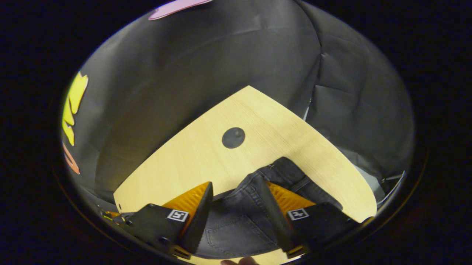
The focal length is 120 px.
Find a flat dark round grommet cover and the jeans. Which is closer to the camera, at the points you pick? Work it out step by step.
Flat dark round grommet cover: at (233, 137), depth ≈ 26.0 cm
Jeans: at (239, 224), depth ≈ 13.2 cm
Compare the depths: 13.2 < 26.0
Closer to the camera: jeans
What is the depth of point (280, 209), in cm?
7.3
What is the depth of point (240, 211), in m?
0.142
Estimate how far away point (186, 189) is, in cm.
22.4
